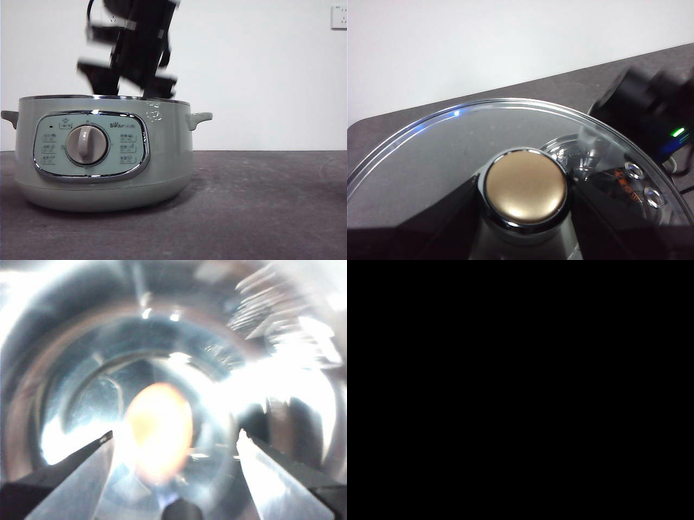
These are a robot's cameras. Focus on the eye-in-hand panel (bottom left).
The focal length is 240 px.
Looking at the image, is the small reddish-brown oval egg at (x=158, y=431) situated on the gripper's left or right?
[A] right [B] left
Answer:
[B]
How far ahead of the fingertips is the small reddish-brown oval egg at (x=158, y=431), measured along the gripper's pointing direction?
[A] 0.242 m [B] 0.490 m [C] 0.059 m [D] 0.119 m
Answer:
[C]
